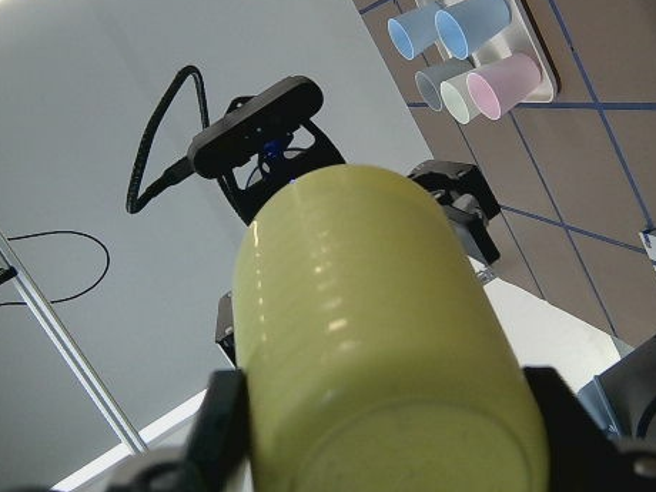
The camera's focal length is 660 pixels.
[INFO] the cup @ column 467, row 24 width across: 0.06 m
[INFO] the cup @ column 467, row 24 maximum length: 0.10 m
